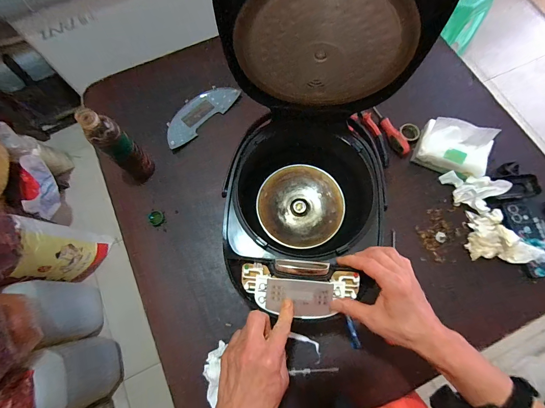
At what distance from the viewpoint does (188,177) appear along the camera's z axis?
26.43 inches

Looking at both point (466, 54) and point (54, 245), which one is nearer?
point (54, 245)

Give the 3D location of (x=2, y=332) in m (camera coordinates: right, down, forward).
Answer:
(-0.735, 0.350, 0.775)

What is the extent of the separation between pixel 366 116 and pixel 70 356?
121.8 centimetres

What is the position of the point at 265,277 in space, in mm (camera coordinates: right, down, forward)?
(-11, 106, 412)

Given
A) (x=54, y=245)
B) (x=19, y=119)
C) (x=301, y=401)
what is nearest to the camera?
(x=301, y=401)

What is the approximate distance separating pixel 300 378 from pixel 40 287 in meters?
1.001

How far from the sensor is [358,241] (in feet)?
1.479

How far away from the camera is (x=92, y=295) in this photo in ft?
4.113

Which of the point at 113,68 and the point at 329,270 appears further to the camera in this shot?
the point at 113,68

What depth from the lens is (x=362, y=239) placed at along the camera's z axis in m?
0.451

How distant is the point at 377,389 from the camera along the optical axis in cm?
52.6

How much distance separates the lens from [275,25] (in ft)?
1.169

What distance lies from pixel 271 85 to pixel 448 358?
0.440 meters

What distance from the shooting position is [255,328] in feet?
1.225

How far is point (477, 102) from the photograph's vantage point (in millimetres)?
737

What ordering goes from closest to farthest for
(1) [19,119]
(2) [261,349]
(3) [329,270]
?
1. (2) [261,349]
2. (3) [329,270]
3. (1) [19,119]

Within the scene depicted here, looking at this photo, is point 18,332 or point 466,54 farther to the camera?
point 466,54

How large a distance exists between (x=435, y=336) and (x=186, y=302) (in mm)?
442

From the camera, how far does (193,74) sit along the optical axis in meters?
0.747

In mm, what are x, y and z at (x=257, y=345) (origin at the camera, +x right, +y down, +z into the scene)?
(-18, 178, 359)

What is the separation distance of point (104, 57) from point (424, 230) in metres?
1.269

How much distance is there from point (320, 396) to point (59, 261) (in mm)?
1099
